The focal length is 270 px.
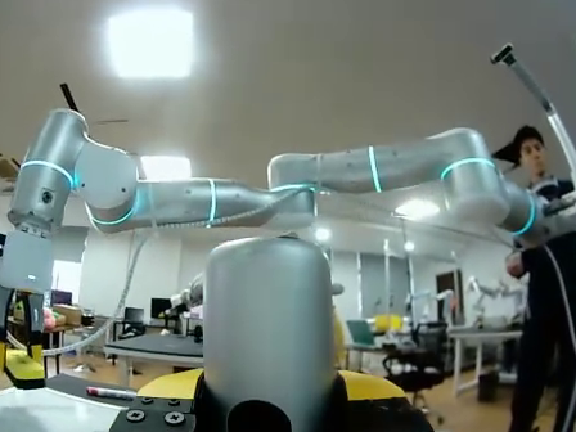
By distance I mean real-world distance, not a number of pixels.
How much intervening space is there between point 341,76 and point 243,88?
78.1 centimetres

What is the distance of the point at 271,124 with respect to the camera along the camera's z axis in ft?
8.168

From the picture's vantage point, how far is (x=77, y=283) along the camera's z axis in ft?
12.564

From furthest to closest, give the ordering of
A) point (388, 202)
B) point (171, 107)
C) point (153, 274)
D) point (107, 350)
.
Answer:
point (153, 274), point (388, 202), point (171, 107), point (107, 350)

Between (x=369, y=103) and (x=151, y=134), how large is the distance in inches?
83.02

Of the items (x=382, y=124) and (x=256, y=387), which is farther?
(x=382, y=124)

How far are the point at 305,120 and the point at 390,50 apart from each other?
3.432 feet

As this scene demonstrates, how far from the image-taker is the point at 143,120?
224.8cm

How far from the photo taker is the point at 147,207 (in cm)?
43.6

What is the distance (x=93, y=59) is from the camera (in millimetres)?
1450

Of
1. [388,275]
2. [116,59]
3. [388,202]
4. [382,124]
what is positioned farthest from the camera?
[388,275]

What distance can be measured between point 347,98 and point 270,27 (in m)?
0.918

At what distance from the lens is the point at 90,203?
0.335m

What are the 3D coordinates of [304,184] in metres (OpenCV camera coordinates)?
(0.033, -0.066, 0.563)

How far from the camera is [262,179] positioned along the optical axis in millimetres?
3444

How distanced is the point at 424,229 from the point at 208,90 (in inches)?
205.47

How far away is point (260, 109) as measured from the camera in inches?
90.57

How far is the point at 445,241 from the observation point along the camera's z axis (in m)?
5.488

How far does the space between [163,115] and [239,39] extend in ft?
3.524

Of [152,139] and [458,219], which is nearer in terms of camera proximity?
[458,219]

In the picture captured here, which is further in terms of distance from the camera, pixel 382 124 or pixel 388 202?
pixel 388 202

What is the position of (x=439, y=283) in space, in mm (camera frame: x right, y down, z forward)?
(3429, 1401, 5332)

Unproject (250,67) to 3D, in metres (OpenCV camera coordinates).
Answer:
(-0.271, -1.150, 1.853)
